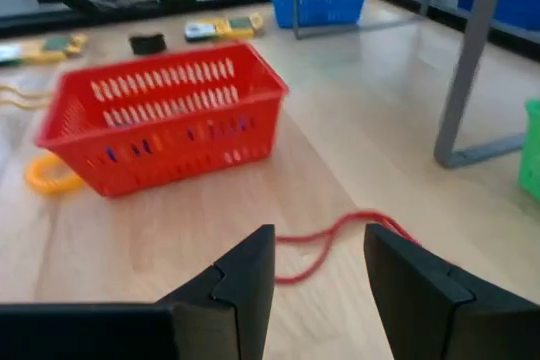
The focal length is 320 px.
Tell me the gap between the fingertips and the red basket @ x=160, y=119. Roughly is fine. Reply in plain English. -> The distance separating the red basket from the fingertips is 13 cm.
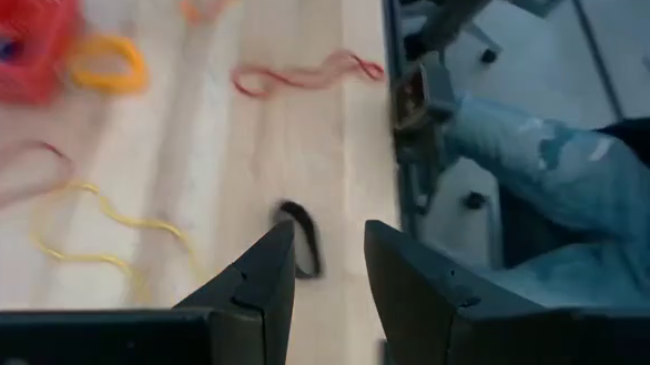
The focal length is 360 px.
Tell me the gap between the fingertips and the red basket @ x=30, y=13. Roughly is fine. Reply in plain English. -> The distance separating the red basket from the fingertips is 28 cm.
